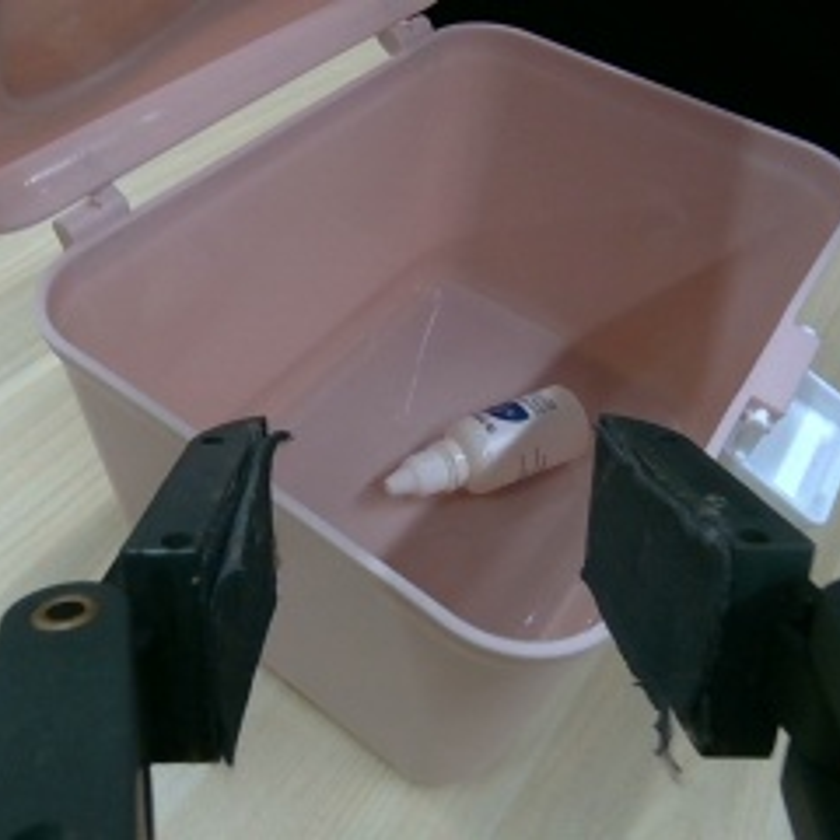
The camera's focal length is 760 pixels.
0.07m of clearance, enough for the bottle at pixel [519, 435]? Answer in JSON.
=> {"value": true}
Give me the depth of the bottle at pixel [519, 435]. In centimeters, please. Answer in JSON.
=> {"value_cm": 29.5}
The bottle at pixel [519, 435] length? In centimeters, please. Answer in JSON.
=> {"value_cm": 8.9}
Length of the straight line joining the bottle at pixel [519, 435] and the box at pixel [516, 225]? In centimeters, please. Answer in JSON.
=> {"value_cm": 9.8}
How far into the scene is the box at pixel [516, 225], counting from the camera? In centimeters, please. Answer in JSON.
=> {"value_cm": 33.2}
